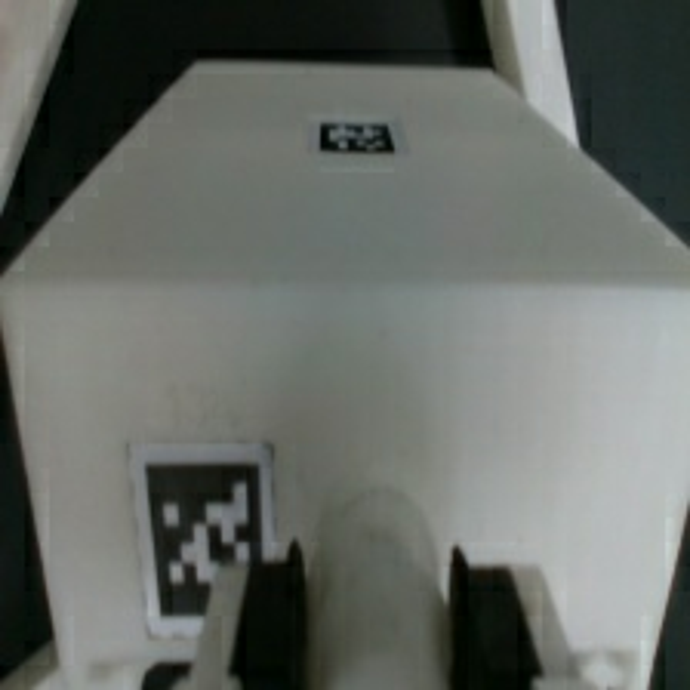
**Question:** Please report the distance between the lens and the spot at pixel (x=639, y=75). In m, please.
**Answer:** 0.260

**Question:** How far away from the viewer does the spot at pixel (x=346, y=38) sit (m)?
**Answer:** 0.246

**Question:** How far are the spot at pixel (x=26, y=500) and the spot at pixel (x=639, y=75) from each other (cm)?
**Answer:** 35.0

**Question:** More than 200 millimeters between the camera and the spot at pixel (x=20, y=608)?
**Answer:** Yes

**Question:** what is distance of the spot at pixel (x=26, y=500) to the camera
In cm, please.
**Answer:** 25.9

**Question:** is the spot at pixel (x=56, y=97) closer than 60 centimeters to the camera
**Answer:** Yes

